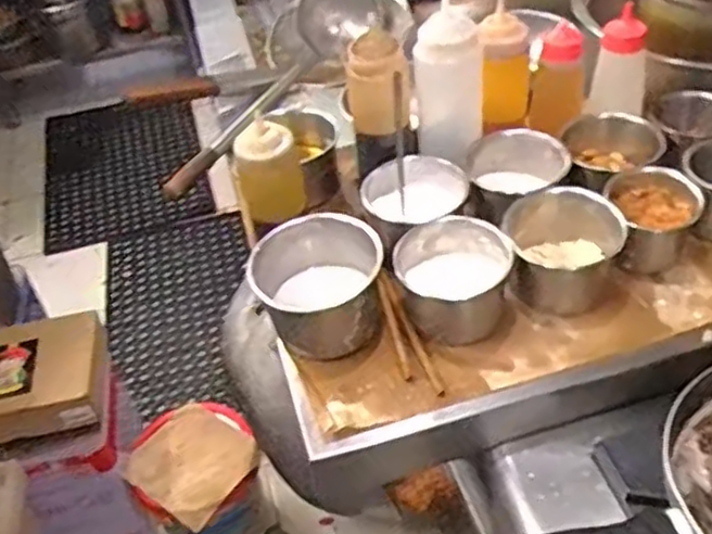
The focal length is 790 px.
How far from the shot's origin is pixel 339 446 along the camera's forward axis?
77.5cm

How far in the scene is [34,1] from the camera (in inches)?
92.87

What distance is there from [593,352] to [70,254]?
1577 mm

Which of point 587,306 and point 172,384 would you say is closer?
point 587,306

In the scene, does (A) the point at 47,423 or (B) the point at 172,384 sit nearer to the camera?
(A) the point at 47,423

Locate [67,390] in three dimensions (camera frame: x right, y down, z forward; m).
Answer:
(-0.479, 0.205, 1.316)

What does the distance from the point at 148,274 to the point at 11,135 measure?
1.779ft

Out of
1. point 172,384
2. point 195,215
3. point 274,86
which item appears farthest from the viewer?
point 195,215

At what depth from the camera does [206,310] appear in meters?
2.027

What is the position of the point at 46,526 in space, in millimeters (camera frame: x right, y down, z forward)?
(-564, 473, 1439)

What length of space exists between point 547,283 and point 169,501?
2.828 ft

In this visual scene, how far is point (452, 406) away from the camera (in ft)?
2.581

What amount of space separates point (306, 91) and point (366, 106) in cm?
31.3

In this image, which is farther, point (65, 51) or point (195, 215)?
point (65, 51)

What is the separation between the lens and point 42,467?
1.316m

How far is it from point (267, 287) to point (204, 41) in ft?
2.292

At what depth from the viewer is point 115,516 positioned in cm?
145.5

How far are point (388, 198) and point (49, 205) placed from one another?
166.0 centimetres

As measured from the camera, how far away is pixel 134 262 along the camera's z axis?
83.41 inches

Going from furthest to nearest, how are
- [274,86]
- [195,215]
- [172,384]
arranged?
[195,215], [172,384], [274,86]

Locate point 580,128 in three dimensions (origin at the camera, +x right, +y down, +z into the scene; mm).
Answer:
(274, -169, 966)

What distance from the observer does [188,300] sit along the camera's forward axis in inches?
81.06

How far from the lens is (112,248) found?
7.015 ft
